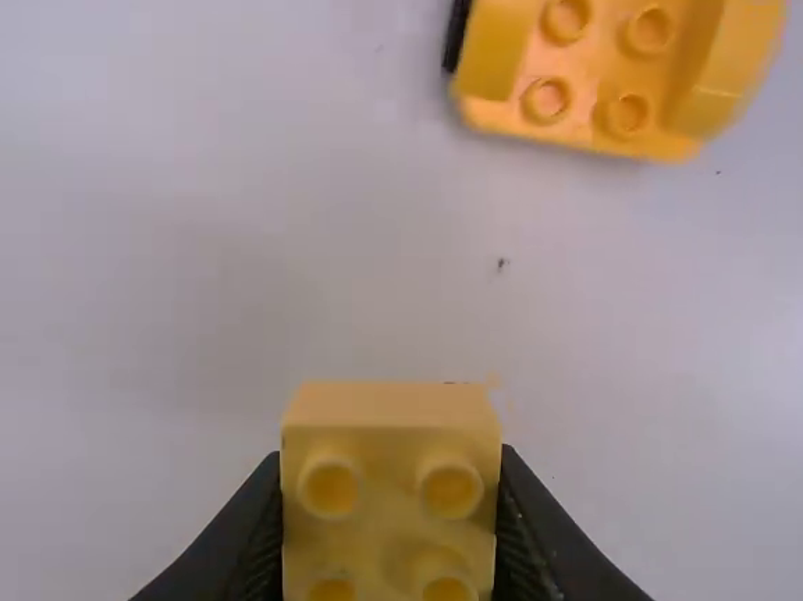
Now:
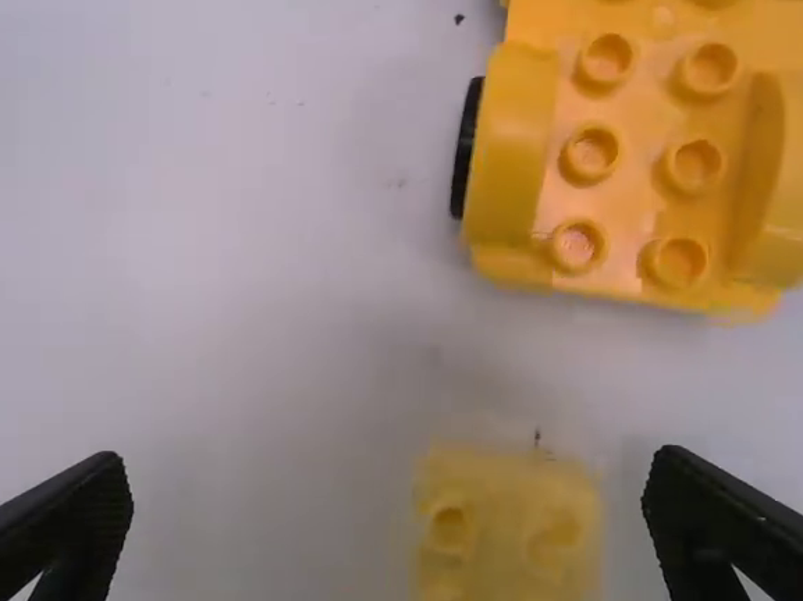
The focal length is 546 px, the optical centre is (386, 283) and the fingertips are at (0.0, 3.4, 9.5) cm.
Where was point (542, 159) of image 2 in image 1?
[528, 19]
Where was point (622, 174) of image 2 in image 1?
[592, 36]
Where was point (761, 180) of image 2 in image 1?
[700, 45]
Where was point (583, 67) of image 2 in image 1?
out of view
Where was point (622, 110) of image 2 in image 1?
out of view
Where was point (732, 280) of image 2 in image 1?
[667, 131]
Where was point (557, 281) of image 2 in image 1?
[529, 131]
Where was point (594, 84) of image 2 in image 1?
out of view
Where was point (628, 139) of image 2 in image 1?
[599, 5]
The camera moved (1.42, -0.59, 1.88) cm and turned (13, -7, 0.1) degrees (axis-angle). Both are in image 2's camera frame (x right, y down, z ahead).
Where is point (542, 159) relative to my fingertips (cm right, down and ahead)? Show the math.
In image 1: (528, 19)
Lens distortion: small
Without the rotation = (528, 19) rotated by (-13, 7, -0.1) degrees = (587, 152)
Parallax in x = 587 − 542 = 45 px
Pixels from centre = 587 − 386 = 201 px
Depth = (focal length × move right − pixels from centre × move ahead) ÷ parallax = (546 × 1.42 − 201 × 1.88) ÷ 45 = (775.32 − 377.88) ÷ 45 = 397.44 ÷ 45 = 8.8 cm
Right of the camera = (x − centre x) × depth ÷ focal length = (542 − 386) × 8.8 ÷ 546 = 2.5 cm
Down from the camera = (y − centre y) × depth ÷ focal length = (159 − 283) × 8.8 ÷ 546 = -2.0 cm
From the fingertips = (right, down, depth) − fingertips = (2.5, -2.0, 8.8) − (0.0, 3.4, 9.5) = (2.5, -5.4, -0.7) cm
Would closing now pinch that exact spot? no
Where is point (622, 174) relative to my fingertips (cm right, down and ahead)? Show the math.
In image 1: (592, 36)
Lens distortion: small
Without the rotation = (592, 36) rotated by (-13, 7, -0.1) degrees = (653, 164)
Parallax in x = 653 − 622 = 31 px
Pixels from centre = 653 − 386 = 267 px
Depth = (focal length × move right − pixels from centre × move ahead) ÷ parallax = (546 × 1.42 − 267 × 1.88) ÷ 31 = (775.32 − 501.96) ÷ 31 = 273.36 ÷ 31 = 8.8 cm
Right of the camera = (x − centre x) × depth ÷ focal length = (622 − 386) × 8.8 ÷ 546 = 3.8 cm
Down from the camera = (y − centre y) × depth ÷ focal length = (174 − 283) × 8.8 ÷ 546 = -1.8 cm
From the fingertips = (right, down, depth) − fingertips = (3.8, -1.8, 8.8) − (0.0, 3.4, 9.5) = (3.8, -5.2, -0.7) cm
Would closing now pinch that exact spot? no
